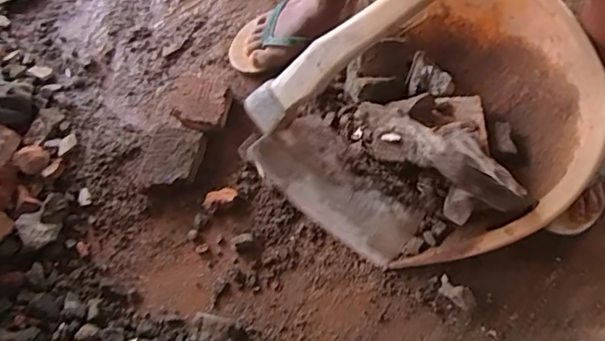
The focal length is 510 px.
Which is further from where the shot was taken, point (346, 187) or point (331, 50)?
point (346, 187)

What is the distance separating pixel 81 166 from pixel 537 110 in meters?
0.781

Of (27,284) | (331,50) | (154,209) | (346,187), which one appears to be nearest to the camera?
(331,50)

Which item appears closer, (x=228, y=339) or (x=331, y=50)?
(x=331, y=50)

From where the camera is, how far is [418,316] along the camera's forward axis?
0.767 metres

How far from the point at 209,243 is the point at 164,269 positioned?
0.266 ft

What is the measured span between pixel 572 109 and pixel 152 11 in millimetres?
792

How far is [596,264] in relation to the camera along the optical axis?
0.775 metres

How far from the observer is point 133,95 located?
0.952 metres

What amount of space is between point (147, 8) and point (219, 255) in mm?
539

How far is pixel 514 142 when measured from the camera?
832 mm

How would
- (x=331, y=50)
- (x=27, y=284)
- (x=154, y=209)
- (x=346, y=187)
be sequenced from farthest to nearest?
(x=154, y=209), (x=27, y=284), (x=346, y=187), (x=331, y=50)

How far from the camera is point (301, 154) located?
2.271 feet

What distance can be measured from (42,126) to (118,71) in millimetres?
172

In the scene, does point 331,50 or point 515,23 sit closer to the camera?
point 331,50

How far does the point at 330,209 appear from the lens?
637 millimetres

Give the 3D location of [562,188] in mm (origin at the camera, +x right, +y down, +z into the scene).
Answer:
(358, 24, 701)

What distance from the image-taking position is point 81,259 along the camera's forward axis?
82.7 centimetres

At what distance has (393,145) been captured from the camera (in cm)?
74.0

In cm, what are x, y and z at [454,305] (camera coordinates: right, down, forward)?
(22.8, 20.0, 76.6)

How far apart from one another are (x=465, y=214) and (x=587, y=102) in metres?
0.232

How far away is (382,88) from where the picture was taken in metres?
0.867

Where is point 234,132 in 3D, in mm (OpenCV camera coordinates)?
(-122, -69, 914)
